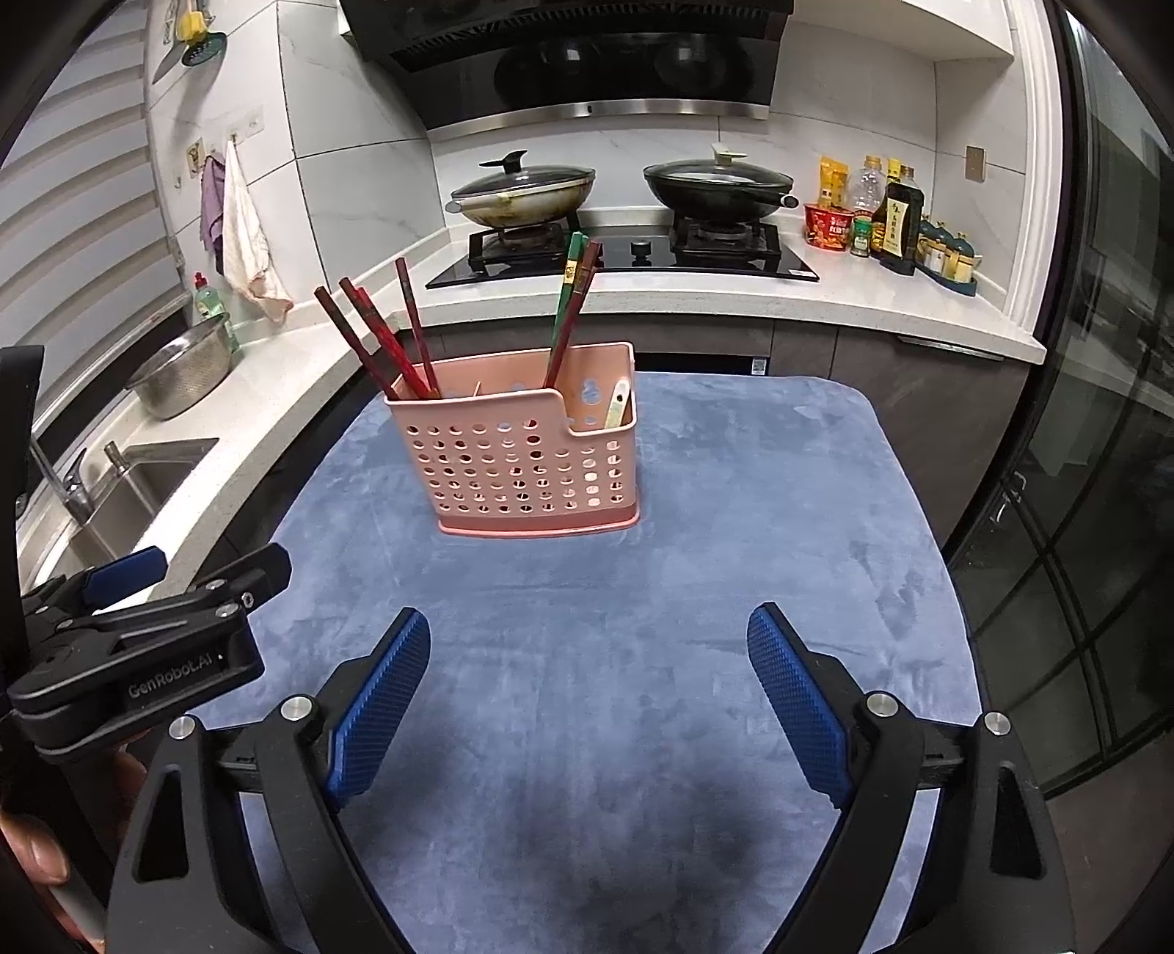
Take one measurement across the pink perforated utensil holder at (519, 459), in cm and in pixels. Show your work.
True size: about 16.0 cm
Opposite edges: (507, 352), (522, 537)
Size in pixels = sqrt((522 - 507)^2 + (537 - 352)^2) = 186 px
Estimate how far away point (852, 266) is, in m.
0.801
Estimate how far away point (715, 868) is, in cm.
19.7
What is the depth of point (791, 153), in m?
0.866
